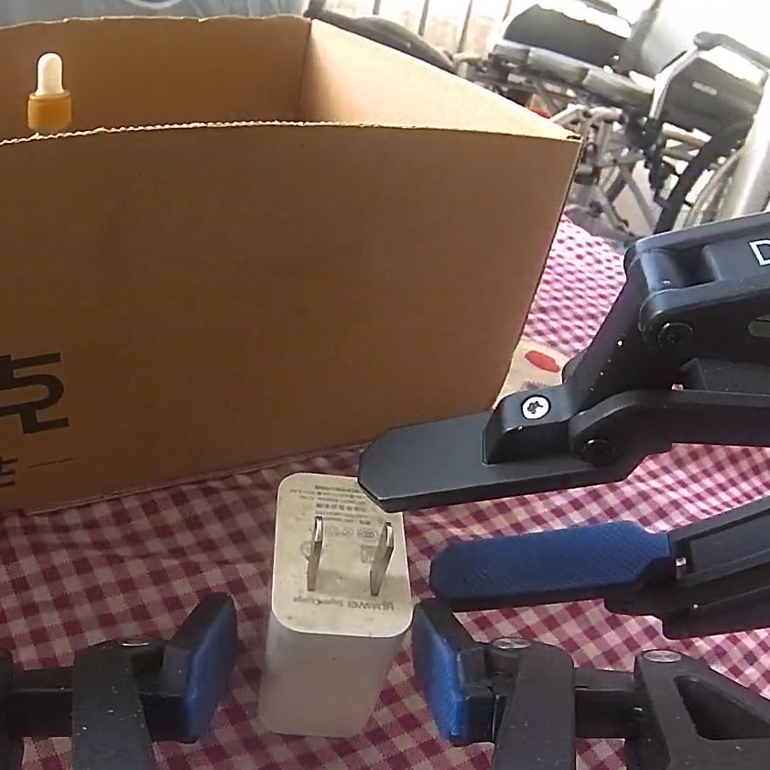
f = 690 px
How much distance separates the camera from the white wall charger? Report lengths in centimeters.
11.9cm
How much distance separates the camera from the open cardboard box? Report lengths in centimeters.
16.1cm
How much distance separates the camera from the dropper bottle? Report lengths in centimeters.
25.5cm
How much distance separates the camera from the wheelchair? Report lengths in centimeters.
101.2cm
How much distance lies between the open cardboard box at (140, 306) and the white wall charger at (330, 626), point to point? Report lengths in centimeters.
9.1cm
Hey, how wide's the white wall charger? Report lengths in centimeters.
2.6cm
